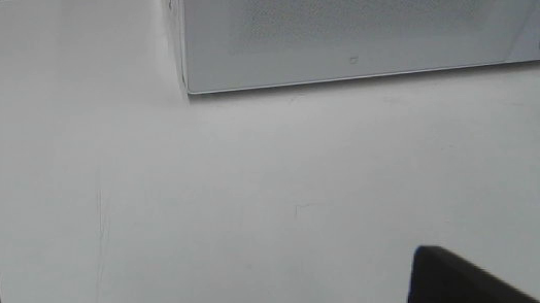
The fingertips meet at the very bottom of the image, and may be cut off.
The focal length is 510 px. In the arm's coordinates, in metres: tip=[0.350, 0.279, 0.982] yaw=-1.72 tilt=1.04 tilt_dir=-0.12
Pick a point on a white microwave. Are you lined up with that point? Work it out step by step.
White microwave: at (268, 13)
Where the gripper would land if it went straight down: below the image
Error right in the image ≈ 0.052 m
Error up in the image ≈ 0.352 m
Image right, in the arm's axes = (cos(yaw), sin(yaw)) = (cos(-1.72), sin(-1.72)) = (-0.149, -0.989)
Image up, in the arm's axes = (-sin(yaw), cos(yaw)) = (0.989, -0.149)
Move = error right × image right + error up × image up = 0.052 × (-0.149, -0.989) + 0.352 × (0.989, -0.149) = (0.340, -0.104) m
Goal = tip + move = (0.350, 0.279) + (0.340, -0.104) = (0.690, 0.175) m
Distance to move = √(0.340² + (-0.104)²) = 0.356 m
Lined up (within 0.02 m)? 0.356 ≥ 0.02, so no
